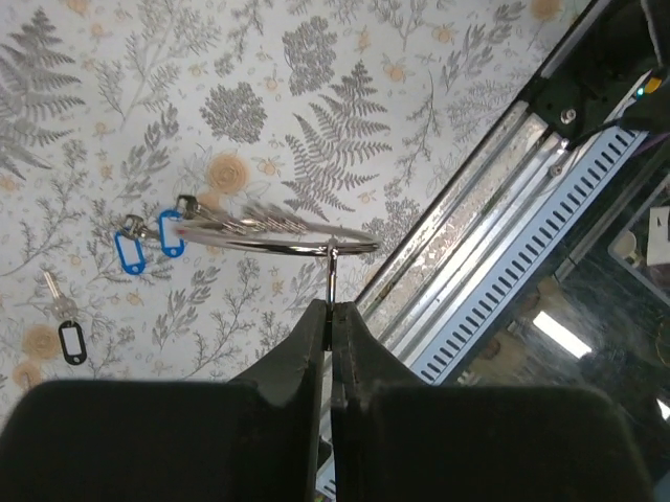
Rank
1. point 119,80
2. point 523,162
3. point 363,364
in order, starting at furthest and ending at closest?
point 523,162 → point 119,80 → point 363,364

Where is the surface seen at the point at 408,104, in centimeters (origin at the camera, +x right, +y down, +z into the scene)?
(7.0, -15.1, 40.1)

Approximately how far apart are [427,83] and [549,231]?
200 millimetres

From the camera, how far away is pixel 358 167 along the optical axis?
16.05 inches

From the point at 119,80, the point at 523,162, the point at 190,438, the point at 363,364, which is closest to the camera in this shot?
the point at 190,438

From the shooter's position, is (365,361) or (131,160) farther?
(131,160)

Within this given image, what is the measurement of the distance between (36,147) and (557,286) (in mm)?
549

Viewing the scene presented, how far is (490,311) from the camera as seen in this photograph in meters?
0.439

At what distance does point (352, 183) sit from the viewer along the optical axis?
41.0cm

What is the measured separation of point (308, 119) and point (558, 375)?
38.9cm

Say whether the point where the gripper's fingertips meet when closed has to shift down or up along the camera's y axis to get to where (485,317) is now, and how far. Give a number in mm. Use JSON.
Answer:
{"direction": "down", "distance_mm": 47}

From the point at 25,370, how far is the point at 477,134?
1.731 feet

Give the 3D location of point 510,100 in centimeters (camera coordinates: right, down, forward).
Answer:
(17.3, -15.6, 40.5)

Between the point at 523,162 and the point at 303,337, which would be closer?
the point at 303,337

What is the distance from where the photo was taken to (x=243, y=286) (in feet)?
1.378

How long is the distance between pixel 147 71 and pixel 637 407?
641 millimetres

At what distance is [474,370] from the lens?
0.447 meters

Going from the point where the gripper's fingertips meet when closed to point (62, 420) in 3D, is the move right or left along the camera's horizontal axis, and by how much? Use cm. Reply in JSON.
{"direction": "left", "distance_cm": 1.8}

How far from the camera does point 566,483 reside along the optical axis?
29 mm

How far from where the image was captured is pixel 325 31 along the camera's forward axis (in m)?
0.386

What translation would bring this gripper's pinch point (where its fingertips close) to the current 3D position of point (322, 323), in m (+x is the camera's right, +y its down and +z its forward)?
(0.000, 0.000, -0.034)

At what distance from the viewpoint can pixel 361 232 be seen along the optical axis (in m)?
0.416

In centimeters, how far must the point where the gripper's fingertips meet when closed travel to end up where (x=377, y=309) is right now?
28.8

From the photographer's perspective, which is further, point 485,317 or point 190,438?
point 485,317

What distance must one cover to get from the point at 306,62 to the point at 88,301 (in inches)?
12.81

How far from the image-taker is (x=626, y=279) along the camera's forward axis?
0.442 metres

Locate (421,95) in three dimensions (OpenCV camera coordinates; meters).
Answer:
(0.083, -0.159, 0.400)
